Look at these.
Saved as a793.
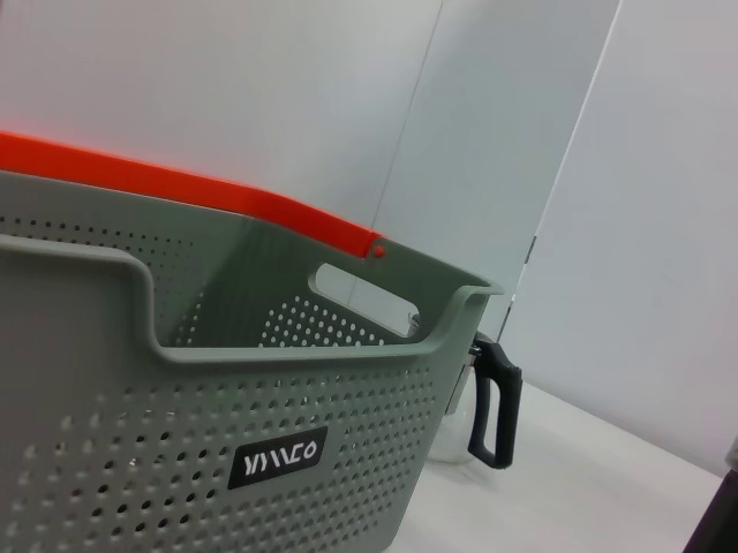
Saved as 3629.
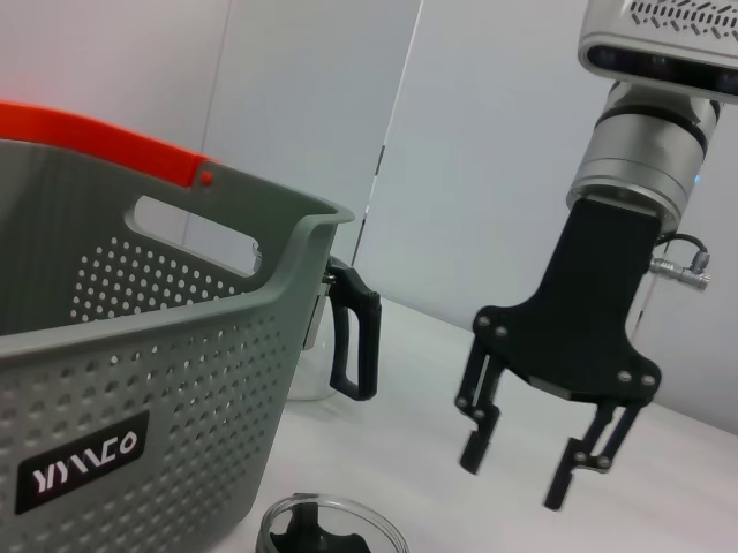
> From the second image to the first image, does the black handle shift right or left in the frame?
Right
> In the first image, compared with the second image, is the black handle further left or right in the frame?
Right
